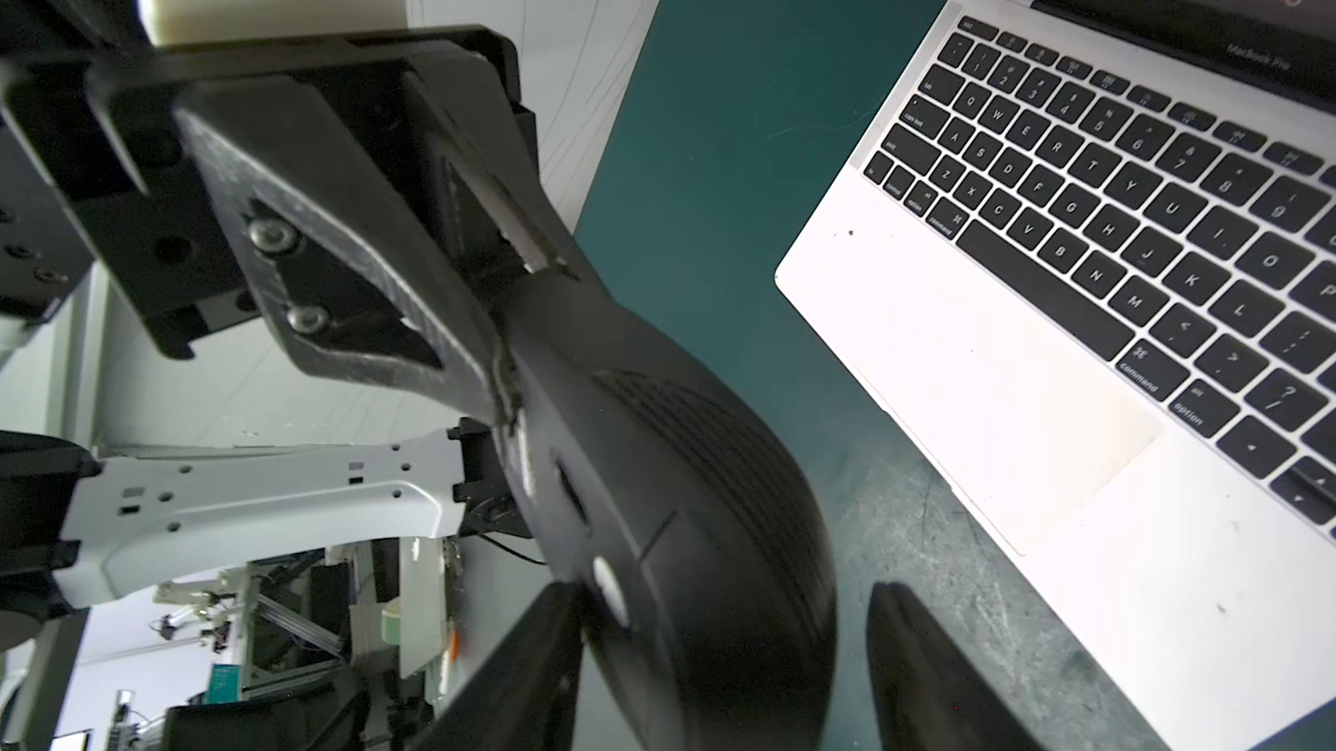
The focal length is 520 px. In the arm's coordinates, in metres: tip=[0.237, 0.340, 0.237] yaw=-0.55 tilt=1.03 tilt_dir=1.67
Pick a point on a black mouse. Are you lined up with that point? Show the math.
Black mouse: pixel (697, 509)
Spot straight below the gripper: (715, 616)
Gap right in the image ≈ 0.022 m (as if seen from straight overhead; perspective puts the point's pixel left of the landing spot)
Gap up in the image ≈ 0.018 m
Image right, in the arm's axes = (cos(yaw), sin(yaw)) = (cos(-0.55), sin(-0.55)) = (0.853, -0.523)
Image up, in the arm's axes = (-sin(yaw), cos(yaw)) = (0.523, 0.853)
Move = gap right × image right + gap up × image up = 0.022 × (0.853, -0.523) + 0.018 × (0.523, 0.853) = (0.028, 0.004) m
New position = tip + move = (0.237, 0.340) + (0.028, 0.004) = (0.265, 0.344) m
Length of the move = √(0.028² + 0.004²) = 0.028 m
Lined up (within 0.02 m)? 0.028 ≥ 0.02, so no
